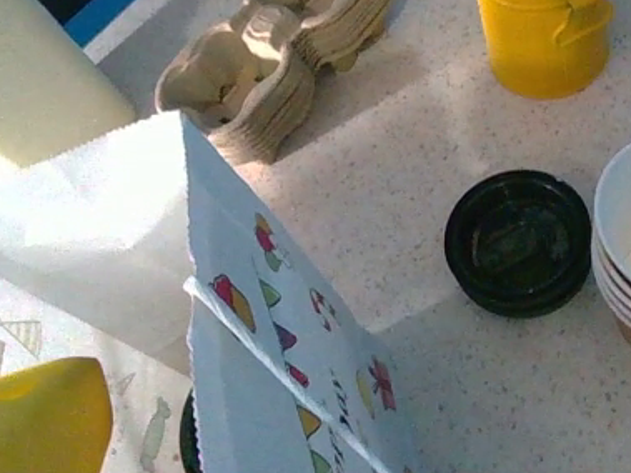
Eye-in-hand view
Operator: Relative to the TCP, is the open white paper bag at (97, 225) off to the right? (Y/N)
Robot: N
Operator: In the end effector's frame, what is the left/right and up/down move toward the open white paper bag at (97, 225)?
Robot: 10.4 centimetres left; 6.4 centimetres down
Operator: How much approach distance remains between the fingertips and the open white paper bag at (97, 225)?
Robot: About 14.1 centimetres
